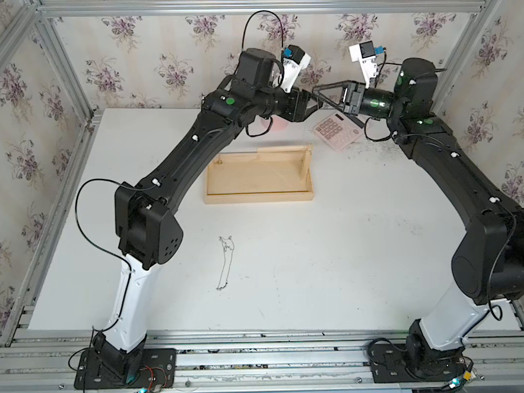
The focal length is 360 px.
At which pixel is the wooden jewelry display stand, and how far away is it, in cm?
(284, 174), 106.7 cm
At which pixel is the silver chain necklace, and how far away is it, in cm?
(228, 246), 92.2 cm
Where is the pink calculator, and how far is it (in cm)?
(336, 130), 115.9 cm
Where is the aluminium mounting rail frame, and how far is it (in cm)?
(17, 374), 75.1 cm
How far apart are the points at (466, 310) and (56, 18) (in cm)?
113.8
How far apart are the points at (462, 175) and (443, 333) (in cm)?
28.1
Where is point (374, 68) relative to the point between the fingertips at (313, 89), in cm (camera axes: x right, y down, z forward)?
11.4, -3.6, -4.1
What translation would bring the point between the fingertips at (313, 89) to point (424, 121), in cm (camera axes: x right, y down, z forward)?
18.1, 7.3, -11.0
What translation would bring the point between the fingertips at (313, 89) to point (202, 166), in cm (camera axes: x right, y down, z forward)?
-20.9, 15.0, -17.6
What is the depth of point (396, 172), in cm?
110.7
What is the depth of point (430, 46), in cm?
109.4
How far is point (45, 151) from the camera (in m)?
1.00
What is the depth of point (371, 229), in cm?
94.9
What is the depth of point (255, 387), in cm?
73.3
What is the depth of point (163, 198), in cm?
52.9
